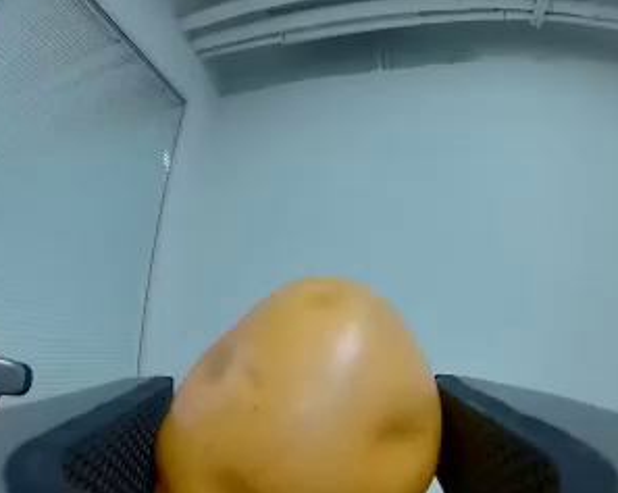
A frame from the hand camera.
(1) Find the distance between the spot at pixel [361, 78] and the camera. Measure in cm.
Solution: Its depth is about 181 cm.
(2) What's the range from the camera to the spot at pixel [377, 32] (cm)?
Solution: Depth: 187 cm.
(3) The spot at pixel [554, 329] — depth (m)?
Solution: 1.24 m or so.
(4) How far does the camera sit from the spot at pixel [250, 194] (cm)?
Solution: Estimated at 181 cm.
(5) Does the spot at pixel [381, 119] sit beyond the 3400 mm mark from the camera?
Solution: no
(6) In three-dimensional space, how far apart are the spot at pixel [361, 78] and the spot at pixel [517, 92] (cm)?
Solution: I'd say 96 cm.
